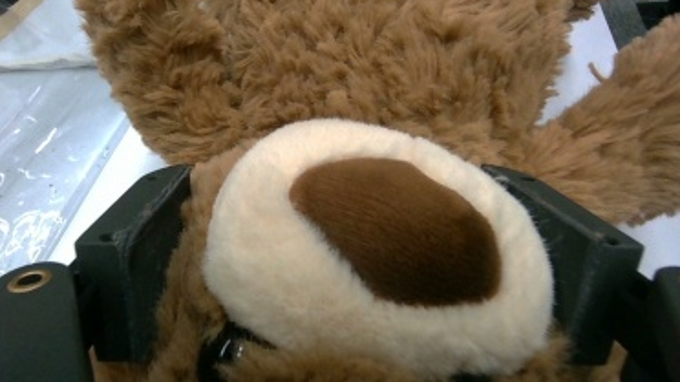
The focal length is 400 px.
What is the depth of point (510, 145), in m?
0.104
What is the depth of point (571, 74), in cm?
22.6
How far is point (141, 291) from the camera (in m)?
0.070
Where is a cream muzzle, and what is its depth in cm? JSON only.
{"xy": [377, 245], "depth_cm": 6.5}
